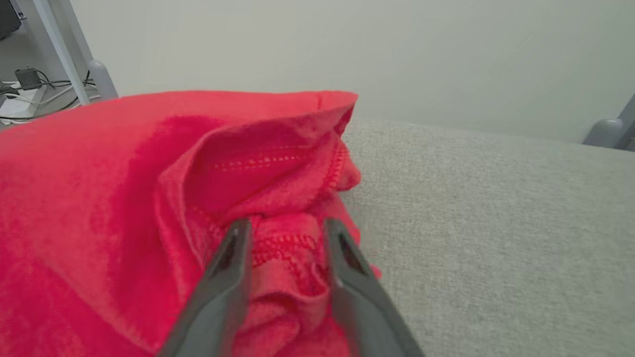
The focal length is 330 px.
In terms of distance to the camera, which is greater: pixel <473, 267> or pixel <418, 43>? pixel <418, 43>
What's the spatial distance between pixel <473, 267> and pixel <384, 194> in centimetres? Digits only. 7.0
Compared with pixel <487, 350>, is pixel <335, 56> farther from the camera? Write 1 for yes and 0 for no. 1
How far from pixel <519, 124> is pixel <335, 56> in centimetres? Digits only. 33.1
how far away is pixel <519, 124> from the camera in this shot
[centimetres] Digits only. 58.4
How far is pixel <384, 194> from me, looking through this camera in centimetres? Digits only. 22.2
